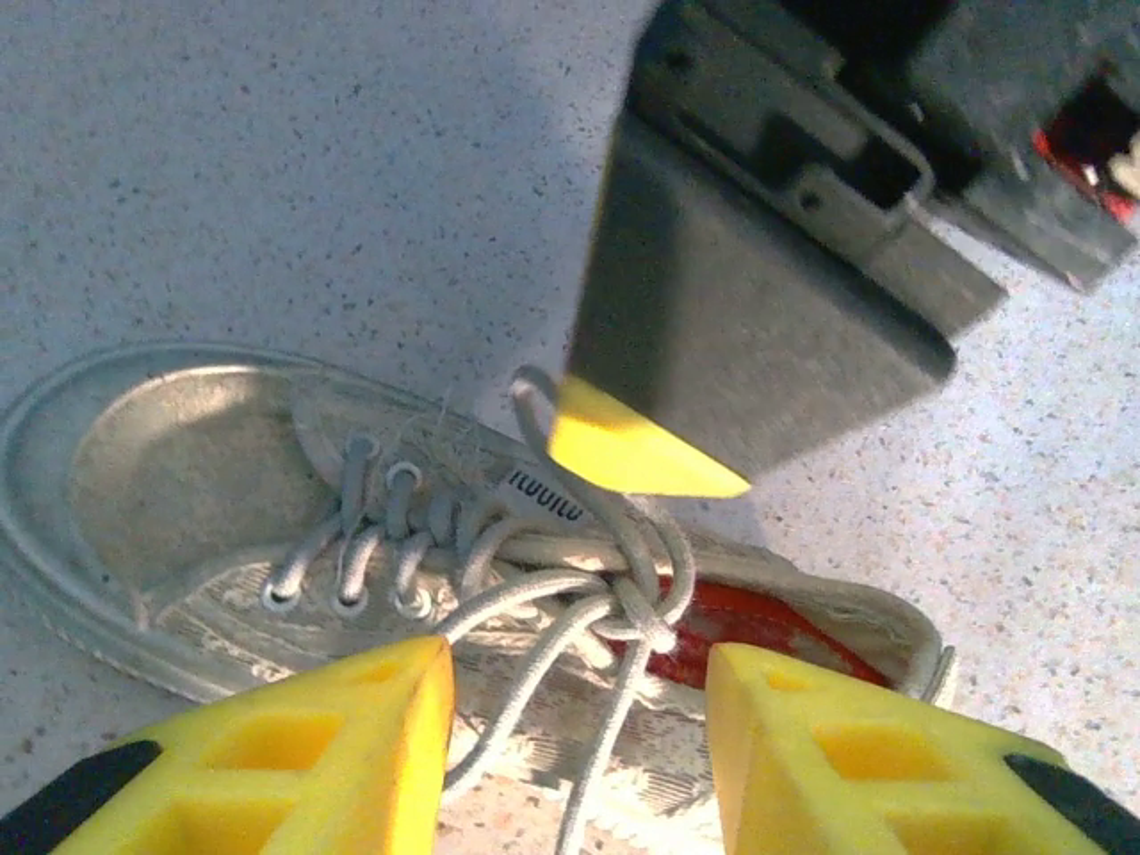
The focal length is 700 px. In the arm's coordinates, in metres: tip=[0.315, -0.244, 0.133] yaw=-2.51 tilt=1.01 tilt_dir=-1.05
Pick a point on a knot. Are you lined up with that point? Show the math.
Knot: at (638, 606)
Going straight down, the gripper lands at: (526, 736)
Gap right in the image: about 0.020 m
Gap up in the image: about 0.022 m
Image right, in the arm's axes = (cos(yaw), sin(yaw)) = (cos(-2.51), sin(-2.51)) = (-0.807, -0.590)
Image up, in the arm's axes = (-sin(yaw), cos(yaw)) = (0.590, -0.807)
Move = gap right * image right + gap up * image up = 0.020 * (-0.807, -0.590) + 0.022 * (0.590, -0.807) = (-0.003, -0.030) m
New position = tip + move = (0.315, -0.244) + (-0.003, -0.030) = (0.312, -0.274) m
Distance to move = sqrt((-0.003)^2 + (-0.030)^2) = 0.030 m
Lined up (within 0.02 m)? 0.030 >= 0.02, so no
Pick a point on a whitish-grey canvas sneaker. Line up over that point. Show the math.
Whitish-grey canvas sneaker: at (161, 472)
Going straight down, the gripper lands at: (526, 736)
Gap right in the image: about -0.095 m
Gap up in the image: about 0.058 m
Image right, in the arm's axes = (cos(yaw), sin(yaw)) = (cos(-2.51), sin(-2.51)) = (-0.807, -0.590)
Image up, in the arm's axes = (-sin(yaw), cos(yaw)) = (0.590, -0.807)
Move = gap right * image right + gap up * image up = -0.095 * (-0.807, -0.590) + 0.058 * (0.590, -0.807) = (0.111, 0.009) m
New position = tip + move = (0.315, -0.244) + (0.111, 0.009) = (0.426, -0.235) m
Distance to move = sqrt(0.111^2 + 0.009^2) = 0.111 m
Lined up before the move (within 0.02 m)? 0.111 >= 0.02, so no
